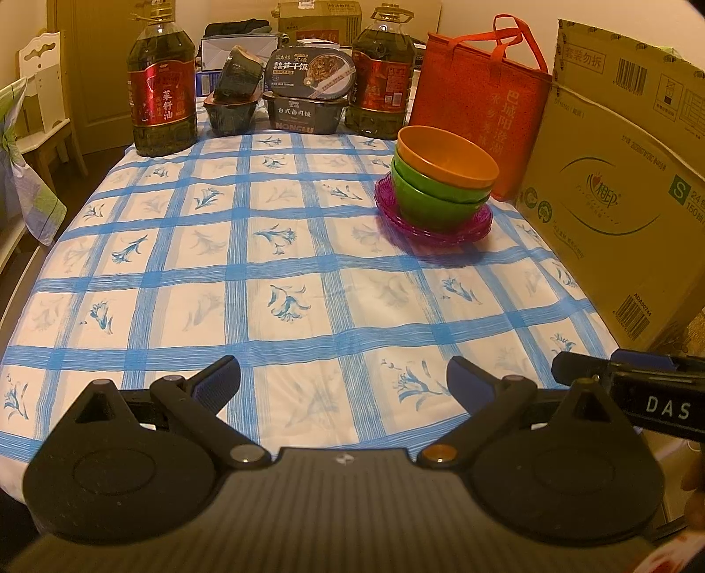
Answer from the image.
Find a large cardboard box. Give the pixel, then the depth in inches. Answer: [617, 185], 13 inches
I need to know: is the surface at [280, 316] over 30 inches from the camera? Reply YES or NO. Answer: NO
Would you say the red bag near [480, 106] lies more than 30 inches from where the camera is? Reply YES or NO. Answer: NO
Point to the orange bowl, then give the depth in inches. Answer: [447, 157], 18 inches
how far the surface at [499, 103] from the surface at [464, 13]
(in inches) Round it. Answer in a sentence. Answer: That's roughly 56 inches.
Give a pixel on the blue-checked cloth, and its distance along the optical axis in inches. Answer: [265, 265], 16 inches
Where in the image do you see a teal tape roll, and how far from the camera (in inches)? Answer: I can't see the teal tape roll here.
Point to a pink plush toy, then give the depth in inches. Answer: I'd need a view that shows the pink plush toy, and this one doesn't.
